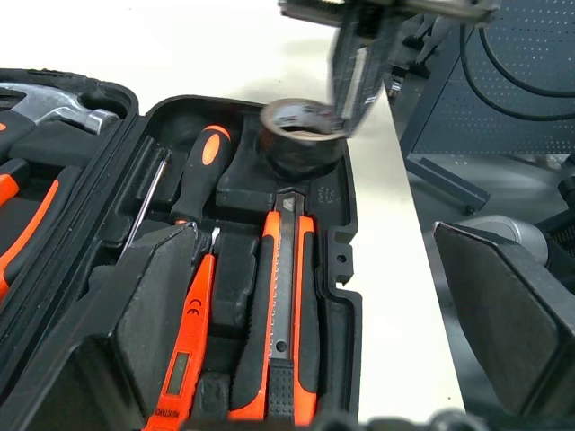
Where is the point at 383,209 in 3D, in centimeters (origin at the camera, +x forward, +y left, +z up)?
(24.1, -6.5, 0.4)

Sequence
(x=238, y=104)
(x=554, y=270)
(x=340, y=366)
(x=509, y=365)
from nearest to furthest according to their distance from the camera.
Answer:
(x=509, y=365) → (x=340, y=366) → (x=238, y=104) → (x=554, y=270)

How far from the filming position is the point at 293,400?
0.149 metres

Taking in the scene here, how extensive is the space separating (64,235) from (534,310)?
192 mm

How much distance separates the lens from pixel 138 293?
6.6cm

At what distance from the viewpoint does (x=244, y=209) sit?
21.1cm

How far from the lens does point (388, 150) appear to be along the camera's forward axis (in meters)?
0.276

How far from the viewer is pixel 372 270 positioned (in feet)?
0.695

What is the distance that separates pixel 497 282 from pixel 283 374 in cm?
11.0

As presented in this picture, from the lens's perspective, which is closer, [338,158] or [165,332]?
[165,332]

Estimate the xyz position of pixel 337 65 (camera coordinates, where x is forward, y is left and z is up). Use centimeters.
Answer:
(19.1, -2.7, 8.2)

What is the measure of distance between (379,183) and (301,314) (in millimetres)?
124

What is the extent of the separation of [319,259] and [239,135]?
4.44 inches

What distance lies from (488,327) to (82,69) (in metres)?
0.324

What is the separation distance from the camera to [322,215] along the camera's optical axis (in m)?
0.208

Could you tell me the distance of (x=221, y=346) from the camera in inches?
6.62

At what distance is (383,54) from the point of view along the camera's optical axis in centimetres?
18.3

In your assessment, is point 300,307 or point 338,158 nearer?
point 300,307

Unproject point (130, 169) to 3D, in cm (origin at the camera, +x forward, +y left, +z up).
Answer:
(21.4, 9.5, 2.8)

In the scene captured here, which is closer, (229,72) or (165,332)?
(165,332)

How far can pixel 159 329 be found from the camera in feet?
0.247

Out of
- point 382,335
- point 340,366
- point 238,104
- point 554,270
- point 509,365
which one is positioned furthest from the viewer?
point 554,270

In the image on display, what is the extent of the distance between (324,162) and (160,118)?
0.392ft
